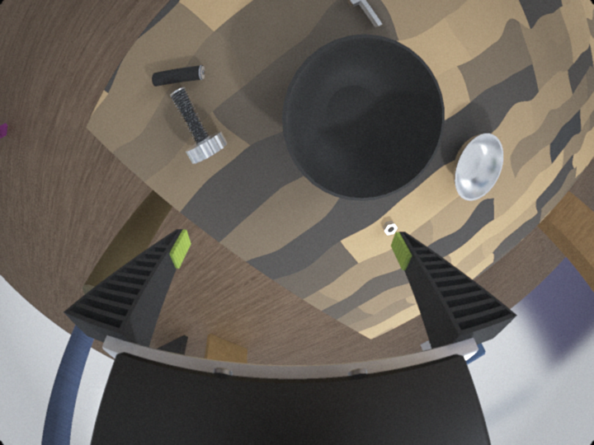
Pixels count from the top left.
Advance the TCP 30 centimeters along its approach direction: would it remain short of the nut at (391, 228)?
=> No.
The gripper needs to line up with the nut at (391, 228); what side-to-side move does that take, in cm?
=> 13.3 centimeters to the right.
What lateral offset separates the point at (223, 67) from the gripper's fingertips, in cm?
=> 6.2 centimeters to the left.
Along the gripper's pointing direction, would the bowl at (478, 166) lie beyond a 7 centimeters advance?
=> Yes.
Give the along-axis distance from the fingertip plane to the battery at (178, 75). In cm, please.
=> 12.1 centimeters.
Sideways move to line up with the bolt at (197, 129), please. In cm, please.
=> 8.4 centimeters to the left.
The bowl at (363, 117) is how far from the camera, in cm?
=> 20.3 centimeters.
